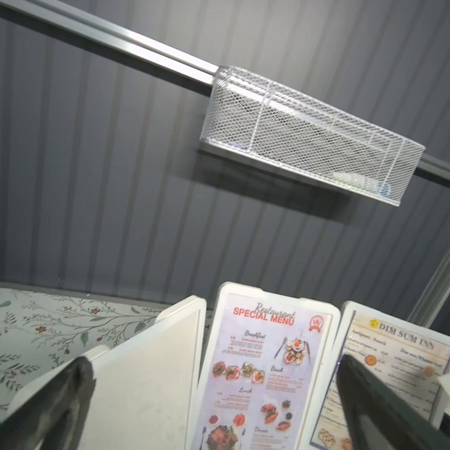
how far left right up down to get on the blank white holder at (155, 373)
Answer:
4.7 centimetres left / 11.1 centimetres down
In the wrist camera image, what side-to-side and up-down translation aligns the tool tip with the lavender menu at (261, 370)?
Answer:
6.0 centimetres right / 19.9 centimetres down
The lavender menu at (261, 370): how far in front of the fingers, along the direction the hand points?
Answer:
13.6 centimetres
